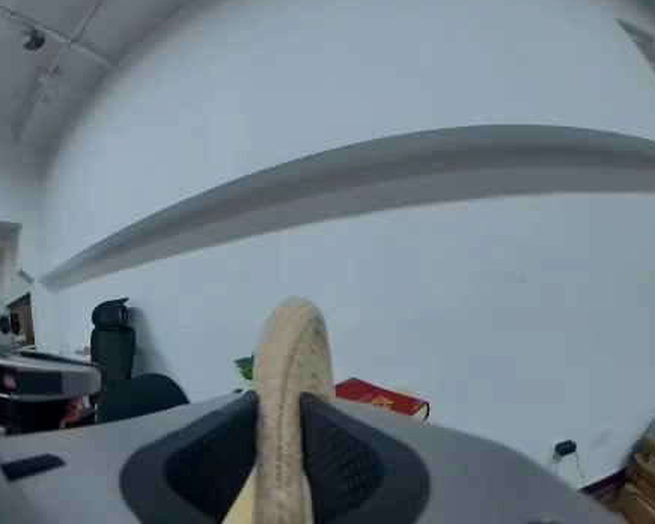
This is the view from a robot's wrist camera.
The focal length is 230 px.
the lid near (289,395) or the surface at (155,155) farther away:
the surface at (155,155)
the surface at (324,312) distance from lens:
77.7 cm
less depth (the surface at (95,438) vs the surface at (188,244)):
the surface at (95,438)
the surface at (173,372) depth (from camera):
90.6 cm
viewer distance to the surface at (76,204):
99.0 cm
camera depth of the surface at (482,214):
70.8 cm
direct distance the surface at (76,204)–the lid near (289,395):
198.9 cm
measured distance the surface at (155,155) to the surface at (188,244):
44.6 cm
